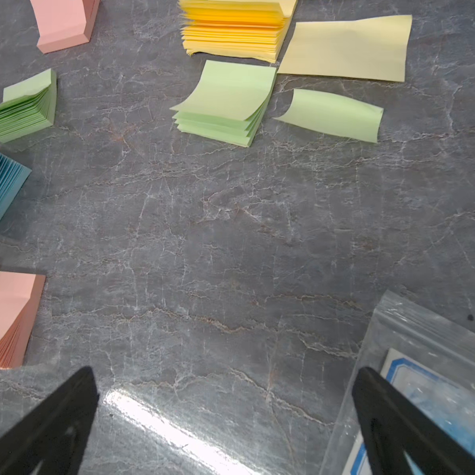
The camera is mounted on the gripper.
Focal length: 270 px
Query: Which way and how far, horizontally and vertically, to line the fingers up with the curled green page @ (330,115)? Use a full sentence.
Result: You point straight at the curled green page @ (330,115) after moving 9.0 cm right and 6.7 cm up.
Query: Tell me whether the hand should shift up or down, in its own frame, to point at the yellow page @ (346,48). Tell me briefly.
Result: Move the gripper up.
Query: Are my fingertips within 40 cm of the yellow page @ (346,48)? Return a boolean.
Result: true
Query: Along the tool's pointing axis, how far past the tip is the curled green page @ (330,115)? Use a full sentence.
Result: Moving straight along its axis, the tool tip reaches the level of the curled green page @ (330,115) after 18.7 cm.
